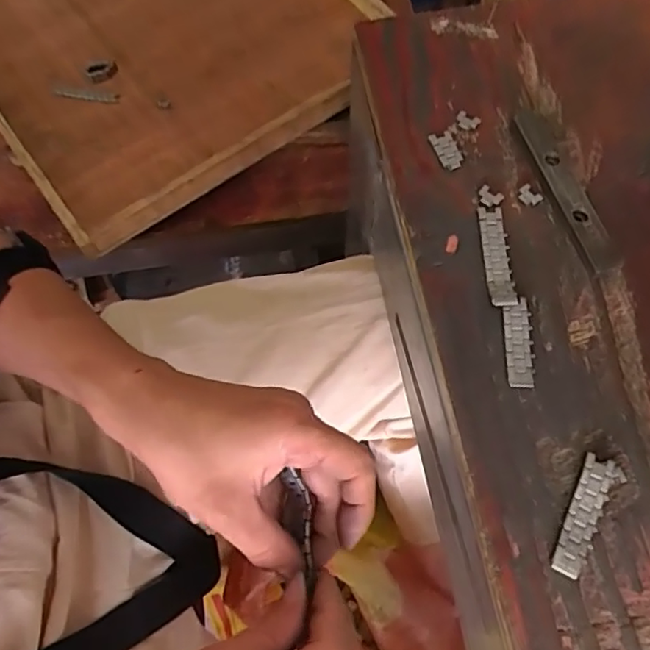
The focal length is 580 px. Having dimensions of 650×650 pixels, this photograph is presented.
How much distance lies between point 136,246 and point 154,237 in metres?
0.021

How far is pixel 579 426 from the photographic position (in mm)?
268

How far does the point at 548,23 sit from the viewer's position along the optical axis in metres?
0.354

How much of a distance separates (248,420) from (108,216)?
0.351m

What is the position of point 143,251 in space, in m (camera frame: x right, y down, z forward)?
(-0.184, -0.074, 0.587)

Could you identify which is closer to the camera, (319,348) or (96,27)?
(319,348)

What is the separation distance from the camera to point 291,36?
63.3 centimetres

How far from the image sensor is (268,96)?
592 millimetres

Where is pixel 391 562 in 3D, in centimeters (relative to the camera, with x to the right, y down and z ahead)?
(6.7, 24.0, 58.5)

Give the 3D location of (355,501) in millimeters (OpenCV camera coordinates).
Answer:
(14, 80, 263)

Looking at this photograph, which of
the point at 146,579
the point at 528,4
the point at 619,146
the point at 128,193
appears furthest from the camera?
the point at 128,193

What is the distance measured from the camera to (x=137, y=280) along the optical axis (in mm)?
657

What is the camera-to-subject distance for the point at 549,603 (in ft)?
0.787

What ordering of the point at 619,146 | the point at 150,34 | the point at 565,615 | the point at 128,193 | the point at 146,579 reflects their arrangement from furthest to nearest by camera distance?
the point at 150,34, the point at 128,193, the point at 146,579, the point at 619,146, the point at 565,615

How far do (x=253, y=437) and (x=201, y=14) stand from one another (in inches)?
22.62

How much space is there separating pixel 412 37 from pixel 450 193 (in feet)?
0.357

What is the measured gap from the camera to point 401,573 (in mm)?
587

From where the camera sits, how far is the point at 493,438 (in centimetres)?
26.7

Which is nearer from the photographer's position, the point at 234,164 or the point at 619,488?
the point at 619,488

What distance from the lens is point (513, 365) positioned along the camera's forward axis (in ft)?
0.910

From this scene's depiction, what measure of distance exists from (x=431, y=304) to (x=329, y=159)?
1.142 ft

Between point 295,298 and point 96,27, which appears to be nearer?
point 295,298

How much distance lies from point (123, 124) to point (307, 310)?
0.325 metres
